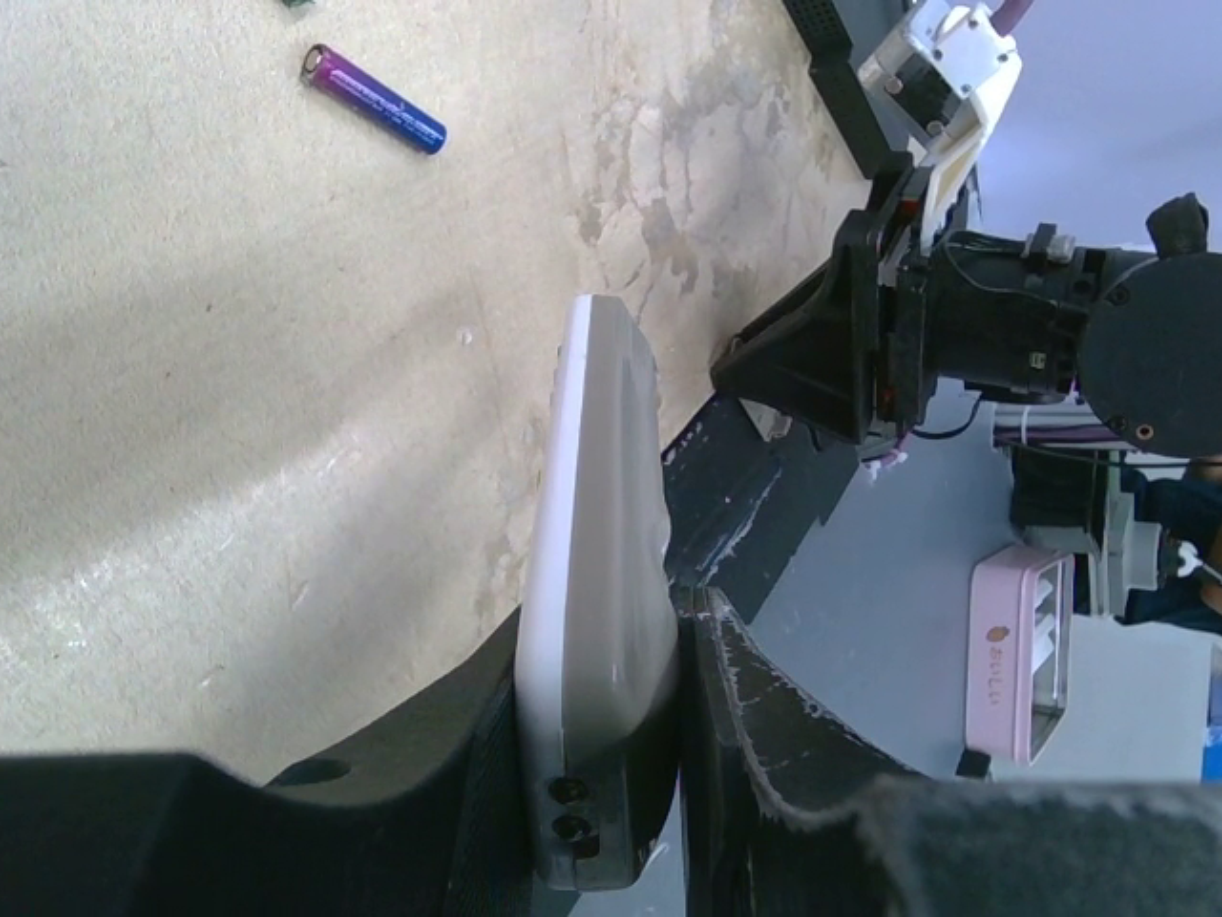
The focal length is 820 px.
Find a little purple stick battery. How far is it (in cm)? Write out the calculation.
Location: (331, 71)
Opposite edges: (306, 57), (443, 140)
Span in pixels = √((443 − 306)² + (140 − 57)²) = 160 px
Real span ≈ 4.3 cm
Distance = focal length × real span ÷ span in pixels = 820 × 4.3 ÷ 160 = 22.0 cm
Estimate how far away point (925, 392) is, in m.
0.333
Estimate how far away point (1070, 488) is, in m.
0.881
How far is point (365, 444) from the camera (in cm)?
24.4
